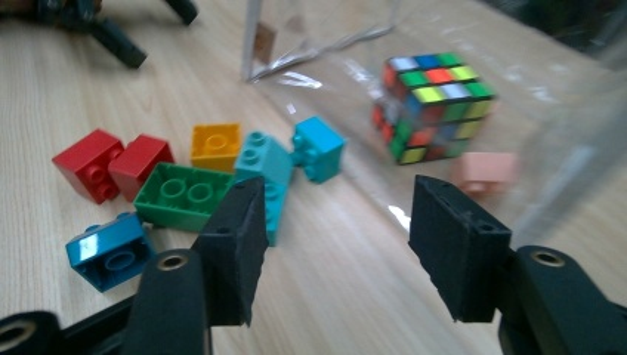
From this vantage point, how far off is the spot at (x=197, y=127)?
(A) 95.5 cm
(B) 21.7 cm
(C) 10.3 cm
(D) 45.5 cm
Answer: B
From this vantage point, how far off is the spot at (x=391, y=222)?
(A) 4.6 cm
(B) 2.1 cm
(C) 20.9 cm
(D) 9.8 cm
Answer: C
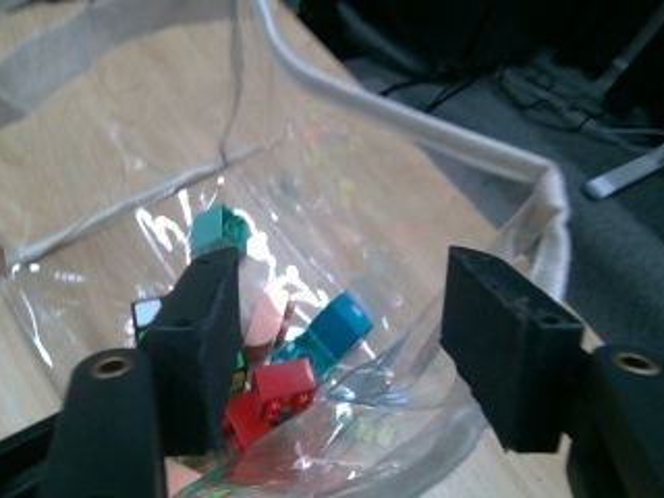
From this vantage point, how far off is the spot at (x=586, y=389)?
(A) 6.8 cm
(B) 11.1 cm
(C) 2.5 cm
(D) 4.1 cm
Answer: A
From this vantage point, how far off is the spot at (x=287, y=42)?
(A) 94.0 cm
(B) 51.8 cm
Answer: B
